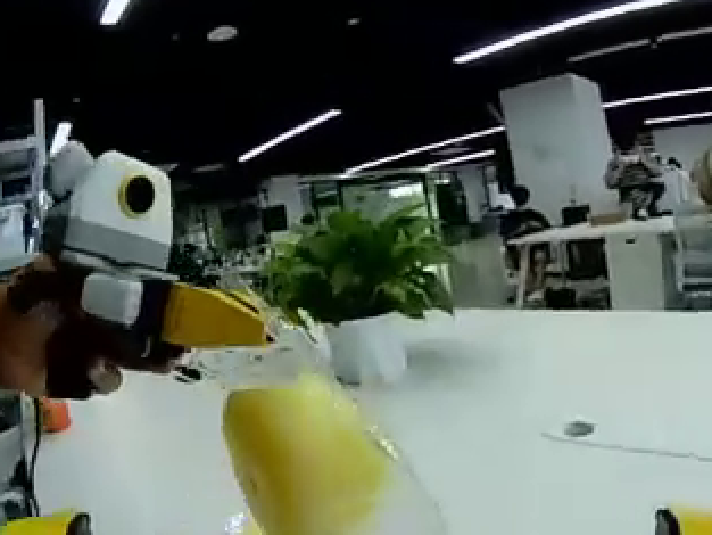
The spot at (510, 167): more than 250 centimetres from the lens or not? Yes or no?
yes
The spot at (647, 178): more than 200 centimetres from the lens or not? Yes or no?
yes
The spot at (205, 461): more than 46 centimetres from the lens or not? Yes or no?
yes
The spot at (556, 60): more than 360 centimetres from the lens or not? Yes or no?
yes
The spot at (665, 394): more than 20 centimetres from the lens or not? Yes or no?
yes
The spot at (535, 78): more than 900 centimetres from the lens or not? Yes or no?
no
